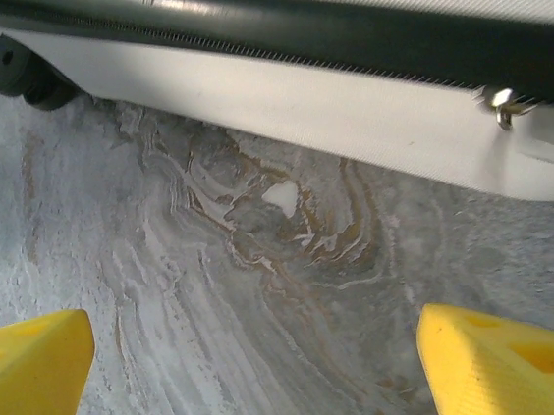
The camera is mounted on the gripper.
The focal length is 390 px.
Operator: In the robot's wrist image, does the tool tip move up or down to aim at the black wheel at 17,73?
Robot: up
Operator: Is it a move to the right to line the TCP up with the black wheel at 17,73? Write 1 for yes and 0 for no.
Robot: 0
